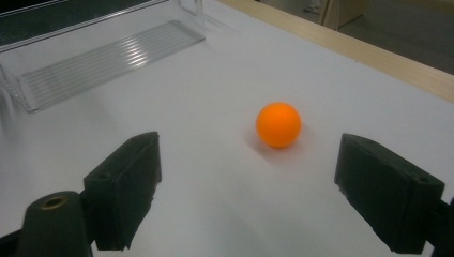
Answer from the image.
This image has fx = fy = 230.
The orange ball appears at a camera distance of 8 in.
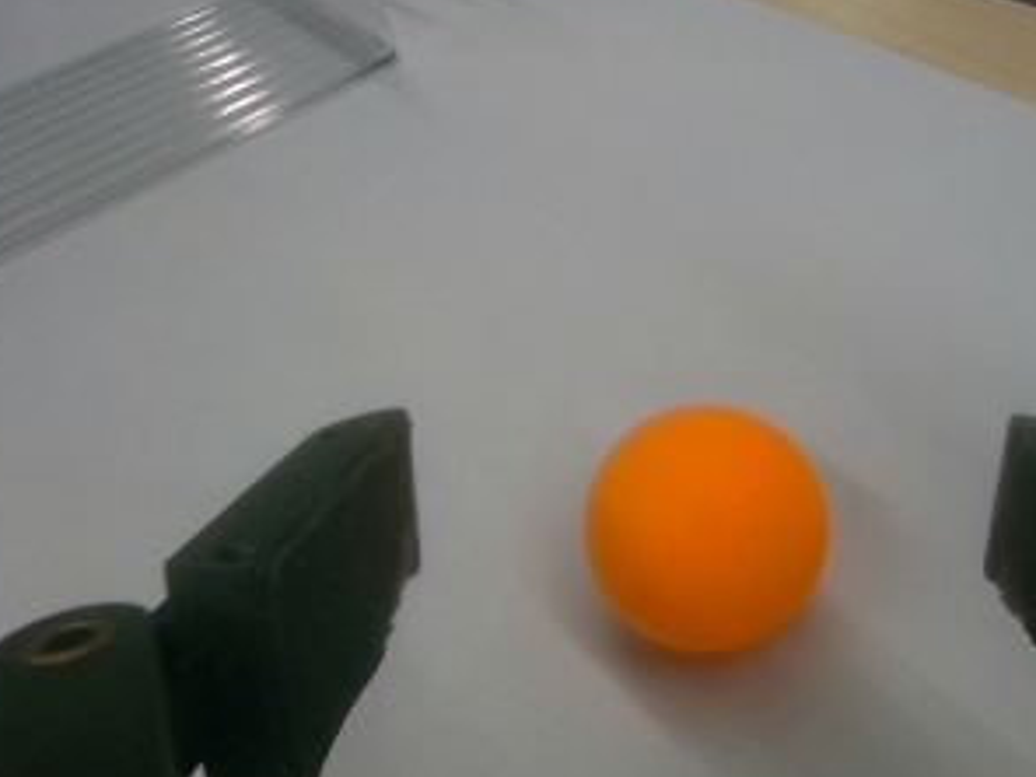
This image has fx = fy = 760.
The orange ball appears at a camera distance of 4 in.
